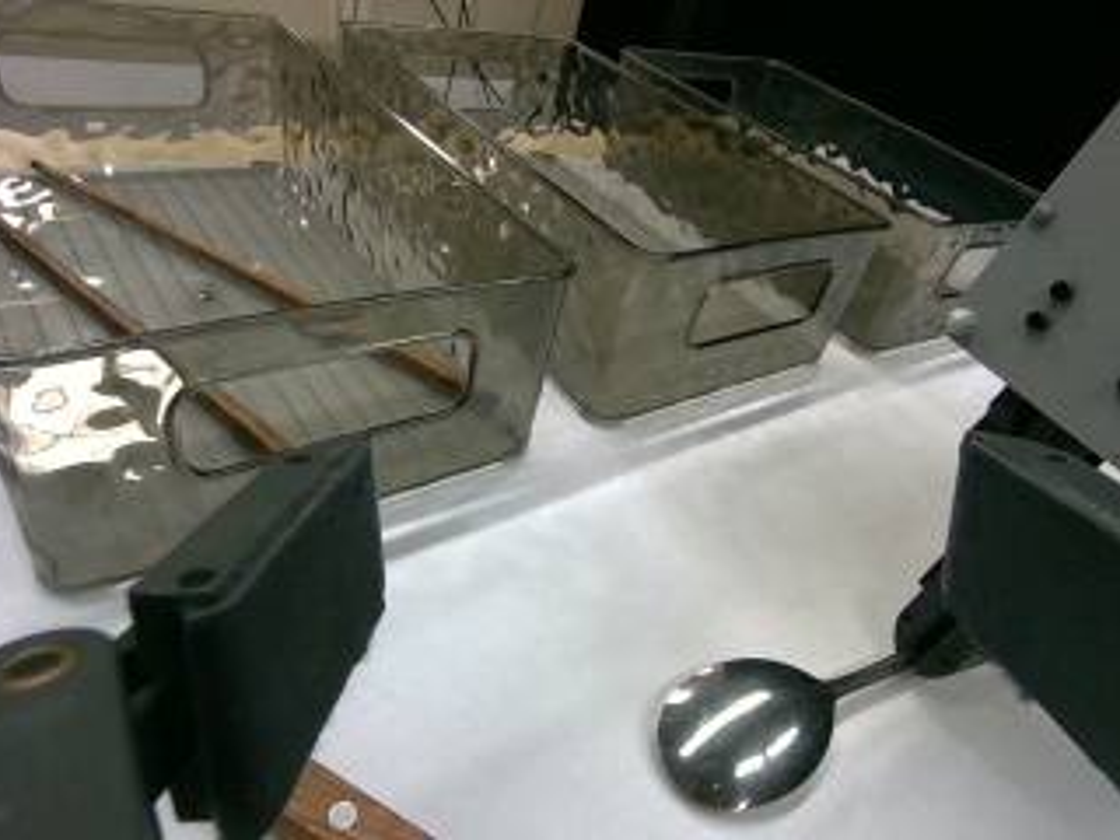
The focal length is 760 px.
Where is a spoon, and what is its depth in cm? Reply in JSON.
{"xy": [747, 712], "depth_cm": 20.7}
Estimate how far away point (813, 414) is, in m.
0.348
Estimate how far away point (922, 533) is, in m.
0.298
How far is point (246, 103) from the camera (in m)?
0.389
